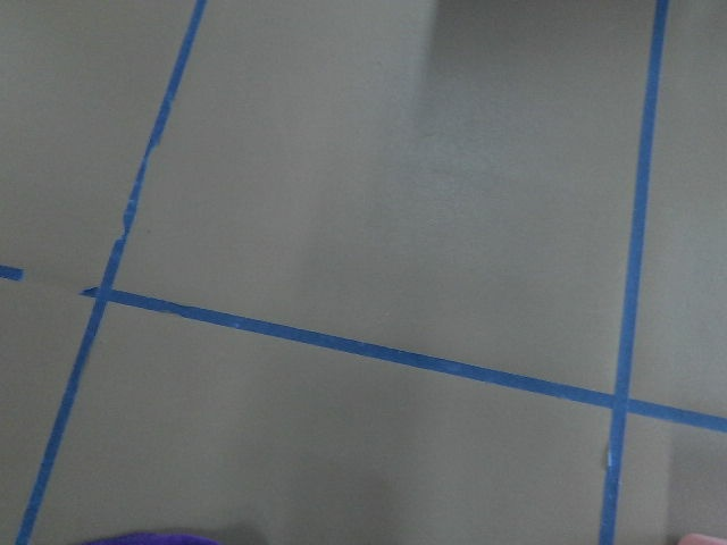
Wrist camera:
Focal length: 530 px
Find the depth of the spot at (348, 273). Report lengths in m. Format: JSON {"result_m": 0.411}
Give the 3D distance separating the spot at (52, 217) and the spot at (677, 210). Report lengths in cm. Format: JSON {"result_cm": 50.3}
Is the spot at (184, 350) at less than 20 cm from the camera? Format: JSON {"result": false}
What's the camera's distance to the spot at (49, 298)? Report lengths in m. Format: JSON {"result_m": 0.419}
